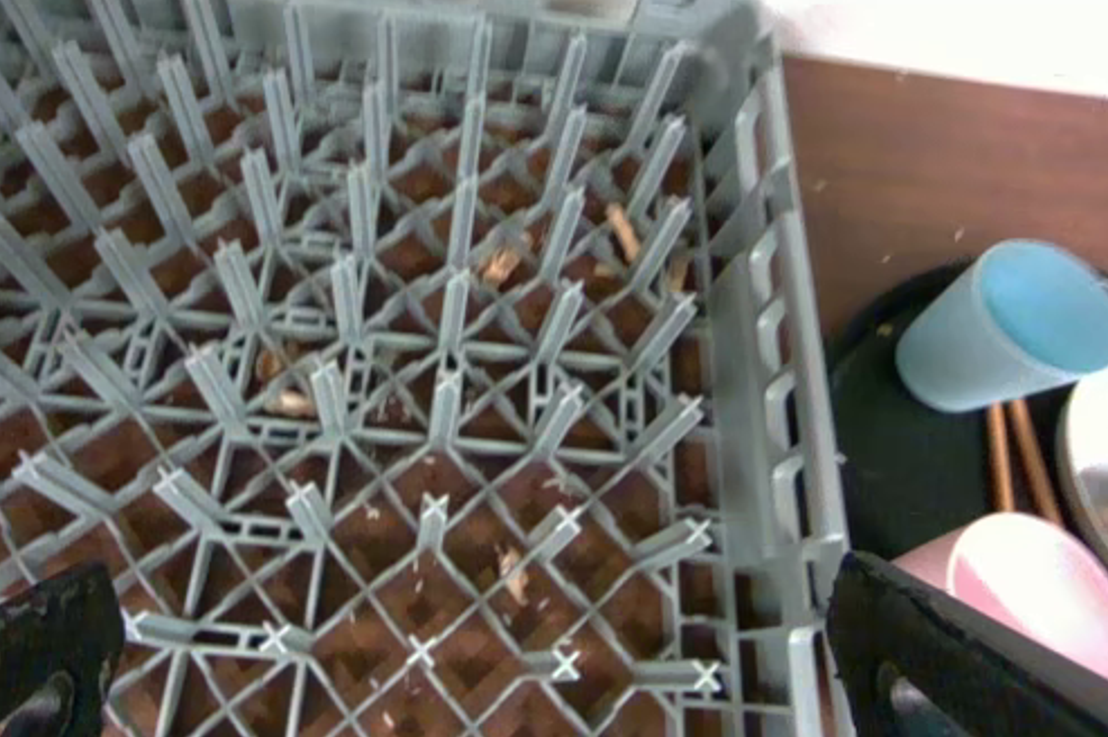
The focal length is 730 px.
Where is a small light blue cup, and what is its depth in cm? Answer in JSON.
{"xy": [965, 351], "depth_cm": 37.8}
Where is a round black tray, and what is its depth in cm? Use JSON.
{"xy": [915, 448], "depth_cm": 41.5}
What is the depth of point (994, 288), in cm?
39.0
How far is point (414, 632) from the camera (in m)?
0.351
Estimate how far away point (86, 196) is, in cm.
40.2
